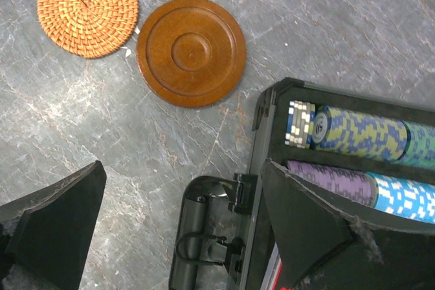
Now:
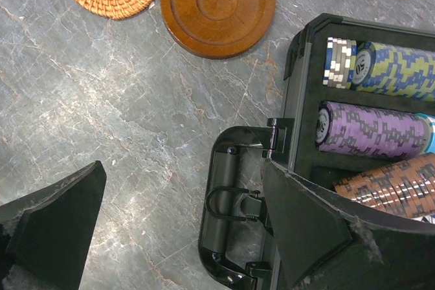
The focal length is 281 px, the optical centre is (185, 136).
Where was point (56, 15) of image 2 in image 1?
[33, 60]
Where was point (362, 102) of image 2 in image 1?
[320, 161]
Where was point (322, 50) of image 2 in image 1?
[284, 112]
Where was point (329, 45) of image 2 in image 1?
[290, 111]
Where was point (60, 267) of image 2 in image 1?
on the gripper
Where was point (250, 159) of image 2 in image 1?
[219, 203]
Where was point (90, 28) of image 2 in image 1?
[67, 74]
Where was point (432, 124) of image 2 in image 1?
[378, 185]
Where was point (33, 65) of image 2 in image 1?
[9, 109]
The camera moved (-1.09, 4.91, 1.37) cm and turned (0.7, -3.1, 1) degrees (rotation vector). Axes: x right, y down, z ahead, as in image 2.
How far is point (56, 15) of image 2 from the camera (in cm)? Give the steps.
Same point in image 1: (33, 60)
Lens distortion: small
Without the rotation = (33, 60) rotated by (-0.7, 3.1, -1) degrees = (51, 68)
Disparity in y = 68 - 15 = 53 px
Pixels from centre = 68 - 136 = -68 px
Depth = (focal length · move down - pixels from centre · move ahead) / disparity = (281 · 4.91 - (-68) · 1.37) / 53 = (1379.71 - (-93.16)) / 53 = 1472.87 / 53 = 27.8 cm
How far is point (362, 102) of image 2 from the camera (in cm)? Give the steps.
Same point in image 1: (320, 161)
Lens distortion: small
Without the rotation = (320, 161) rotated by (-0.7, 3.1, -1) degrees = (340, 163)
Disparity in y = 163 - 102 = 61 px
Pixels from centre = 163 - 136 = 27 px
Depth = (focal length · move down - pixels from centre · move ahead) / disparity = (281 · 4.91 - 27 · 1.37) / 61 = (1379.71 - 36.99) / 61 = 1342.72 / 61 = 22.0 cm
